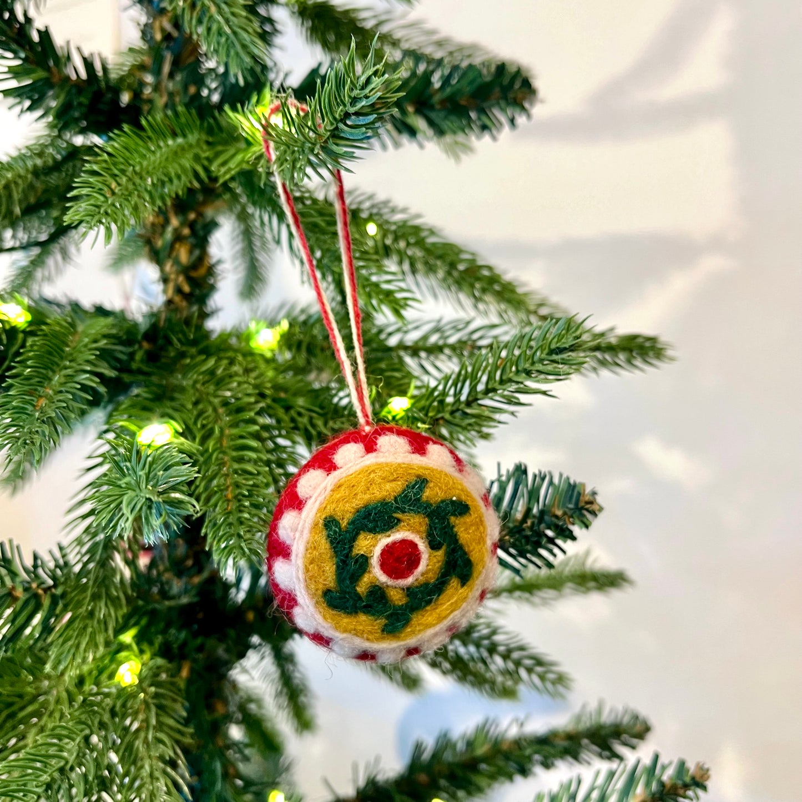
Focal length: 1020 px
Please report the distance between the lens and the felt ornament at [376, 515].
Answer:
28.9 cm.
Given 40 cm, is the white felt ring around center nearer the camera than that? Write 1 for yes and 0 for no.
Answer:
1
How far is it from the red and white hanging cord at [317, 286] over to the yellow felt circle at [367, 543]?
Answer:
8.1 cm.
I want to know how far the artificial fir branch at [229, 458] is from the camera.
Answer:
30.7 cm.
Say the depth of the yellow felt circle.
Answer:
28.9 cm.
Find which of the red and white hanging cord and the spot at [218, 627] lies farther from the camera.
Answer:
The spot at [218, 627].
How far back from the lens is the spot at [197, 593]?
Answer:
36.8 cm.
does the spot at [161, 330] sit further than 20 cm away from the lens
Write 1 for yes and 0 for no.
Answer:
1
